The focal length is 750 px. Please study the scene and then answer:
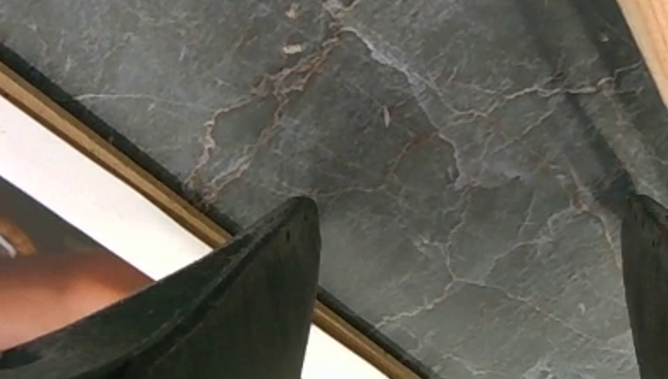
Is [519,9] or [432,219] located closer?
[519,9]

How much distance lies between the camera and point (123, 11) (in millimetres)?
145

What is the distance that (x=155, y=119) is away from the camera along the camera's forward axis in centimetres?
15.5

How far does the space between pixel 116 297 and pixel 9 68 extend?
5.3 centimetres

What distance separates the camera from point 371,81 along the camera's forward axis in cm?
14.1

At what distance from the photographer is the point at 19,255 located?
0.571 ft

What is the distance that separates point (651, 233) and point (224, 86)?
84 mm

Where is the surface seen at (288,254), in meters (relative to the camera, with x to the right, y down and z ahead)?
(-0.007, 0.010, 0.128)

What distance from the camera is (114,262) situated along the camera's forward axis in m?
0.169

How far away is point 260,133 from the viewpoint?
0.152 m

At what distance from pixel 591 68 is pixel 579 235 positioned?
37 millimetres

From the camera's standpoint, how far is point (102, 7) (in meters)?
0.145

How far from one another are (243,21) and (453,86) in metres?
0.041

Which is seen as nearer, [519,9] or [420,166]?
[519,9]

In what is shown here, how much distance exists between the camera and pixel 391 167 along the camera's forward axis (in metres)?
0.150

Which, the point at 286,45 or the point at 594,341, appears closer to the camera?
the point at 286,45

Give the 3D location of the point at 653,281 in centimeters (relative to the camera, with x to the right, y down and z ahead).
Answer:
(5.2, 1.5, 11.5)

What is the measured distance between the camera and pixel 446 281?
0.161 meters

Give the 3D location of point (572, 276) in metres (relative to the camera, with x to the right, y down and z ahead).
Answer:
(0.050, 0.019, 0.154)

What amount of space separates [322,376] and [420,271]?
0.035m
